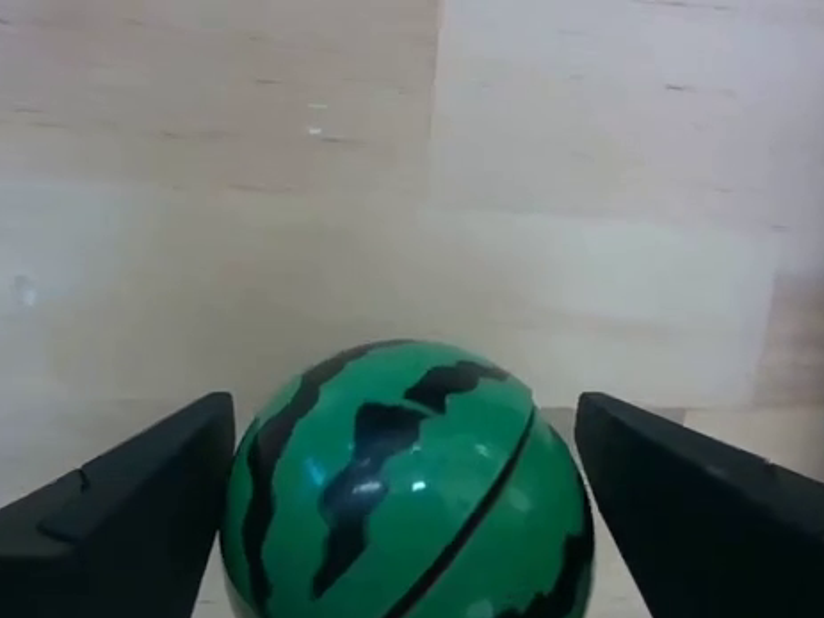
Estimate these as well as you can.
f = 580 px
The green striped watermelon ball seen at <406, 499> sits 0.03 meters from the gripper's fingertips.
